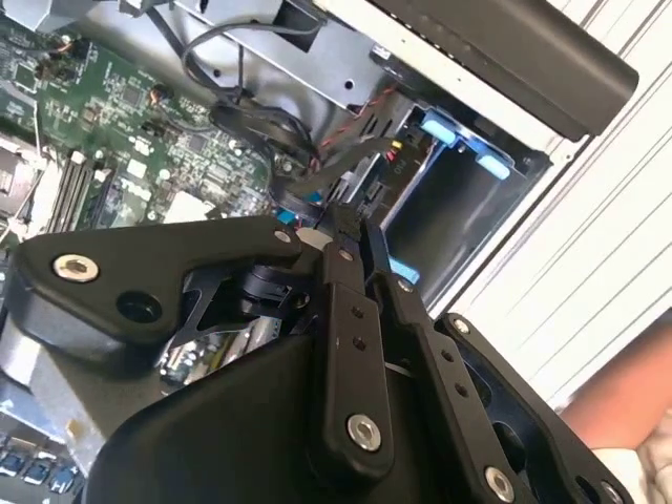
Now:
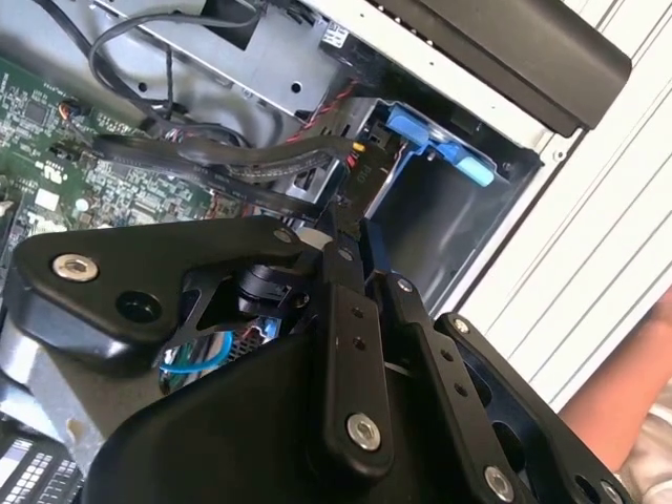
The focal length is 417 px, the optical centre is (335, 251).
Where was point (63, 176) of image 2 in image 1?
[150, 149]
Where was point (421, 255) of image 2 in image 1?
[449, 233]
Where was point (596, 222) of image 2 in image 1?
[631, 209]
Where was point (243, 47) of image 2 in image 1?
[305, 50]
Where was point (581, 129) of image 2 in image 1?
[588, 135]
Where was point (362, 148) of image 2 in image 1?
[400, 145]
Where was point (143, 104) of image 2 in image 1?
[219, 92]
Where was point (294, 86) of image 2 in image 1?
[347, 83]
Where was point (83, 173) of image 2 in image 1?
[166, 147]
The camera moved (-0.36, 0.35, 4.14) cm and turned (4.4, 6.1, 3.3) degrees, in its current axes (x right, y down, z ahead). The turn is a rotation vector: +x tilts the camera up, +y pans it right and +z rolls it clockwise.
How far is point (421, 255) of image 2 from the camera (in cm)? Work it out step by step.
Same point in image 1: (449, 233)
Lens distortion: small
Corrected for the turn = (449, 233) rotated by (-4.4, -6.1, -3.3) degrees = (402, 260)
Disparity in x = 402 - 421 = -19 px
Pixels from centre = 402 - 335 = 67 px
Depth = (focal length * move right - pixels from centre * move ahead) / disparity = (417 * (-0.36) - 67 * 4.14) / (-19) = (-150.12 - 277.38) / (-19) = -427.5 / (-19) = 22.5 cm
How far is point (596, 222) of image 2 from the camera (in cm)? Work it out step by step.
Same point in image 1: (631, 209)
Lens distortion: small
Corrected for the turn = (631, 209) rotated by (-4.4, -6.1, -3.3) degrees = (565, 228)
Disparity in x = 565 - 596 = -31 px
Pixels from centre = 565 - 335 = 230 px
Depth = (focal length * move right - pixels from centre * move ahead) / disparity = (417 * (-0.36) - 230 * 4.14) / (-31) = (-150.12 - 952.2) / (-31) = -1102.32 / (-31) = 35.6 cm
